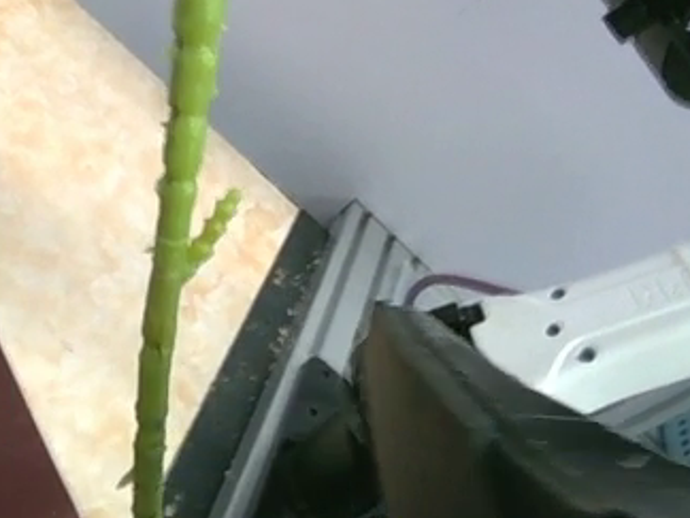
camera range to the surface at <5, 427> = 40.5 cm.
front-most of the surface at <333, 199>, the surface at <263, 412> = The surface at <263, 412>.
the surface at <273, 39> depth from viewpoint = 75.5 cm.
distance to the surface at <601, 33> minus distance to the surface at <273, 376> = 10.0 cm.
